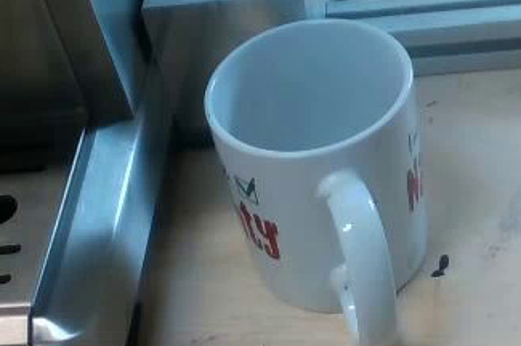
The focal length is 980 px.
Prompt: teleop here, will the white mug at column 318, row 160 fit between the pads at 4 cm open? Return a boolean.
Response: false

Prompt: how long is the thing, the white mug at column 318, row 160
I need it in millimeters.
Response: About 122 mm.

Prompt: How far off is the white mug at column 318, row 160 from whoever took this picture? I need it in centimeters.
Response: Roughly 35.0 cm from the viewpoint.

